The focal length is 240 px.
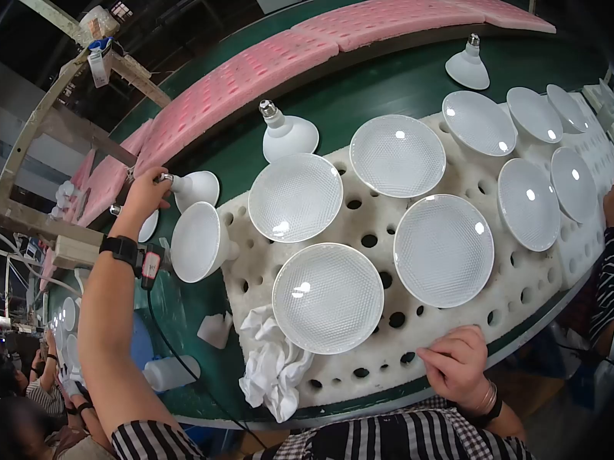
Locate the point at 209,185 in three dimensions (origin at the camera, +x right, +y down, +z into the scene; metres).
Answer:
(-0.207, -0.095, 0.466)

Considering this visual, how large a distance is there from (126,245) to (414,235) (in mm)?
355

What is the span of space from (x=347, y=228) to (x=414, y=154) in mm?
141

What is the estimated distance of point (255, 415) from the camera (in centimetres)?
32.9

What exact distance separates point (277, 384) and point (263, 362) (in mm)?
46

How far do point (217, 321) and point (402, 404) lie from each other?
0.354 metres

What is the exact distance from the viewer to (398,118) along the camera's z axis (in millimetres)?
259

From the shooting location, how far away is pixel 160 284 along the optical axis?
18.14 inches

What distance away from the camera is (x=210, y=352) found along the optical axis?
0.385 m

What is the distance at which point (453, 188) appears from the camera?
30.0cm

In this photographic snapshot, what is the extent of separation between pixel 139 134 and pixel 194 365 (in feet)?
2.336

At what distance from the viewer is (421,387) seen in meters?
0.271

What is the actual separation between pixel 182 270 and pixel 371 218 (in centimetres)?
28.2

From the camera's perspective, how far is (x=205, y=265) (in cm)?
28.5

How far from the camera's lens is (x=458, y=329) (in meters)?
0.242

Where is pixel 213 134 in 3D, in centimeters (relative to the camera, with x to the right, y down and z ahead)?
(-23.1, -24.2, 52.5)

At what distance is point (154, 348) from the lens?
1.375 feet

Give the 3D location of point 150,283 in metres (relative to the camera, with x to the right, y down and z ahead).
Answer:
(-0.226, 0.078, 0.281)
